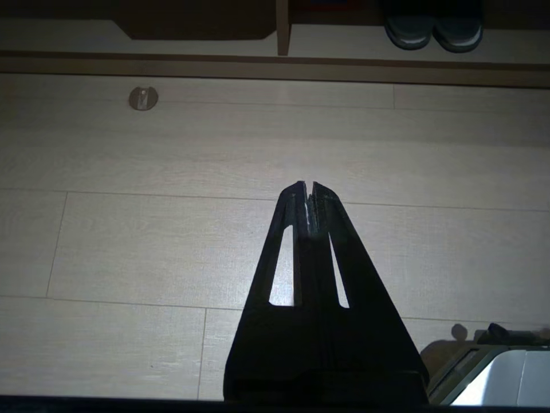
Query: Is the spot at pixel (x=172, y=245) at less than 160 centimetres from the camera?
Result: Yes
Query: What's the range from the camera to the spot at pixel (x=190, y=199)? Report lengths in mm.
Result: 690 millimetres
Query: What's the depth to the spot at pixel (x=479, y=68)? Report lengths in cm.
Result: 68.0 centimetres
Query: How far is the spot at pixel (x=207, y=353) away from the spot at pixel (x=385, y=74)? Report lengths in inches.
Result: 23.6 inches
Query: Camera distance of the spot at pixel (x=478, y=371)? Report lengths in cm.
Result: 37.5 centimetres
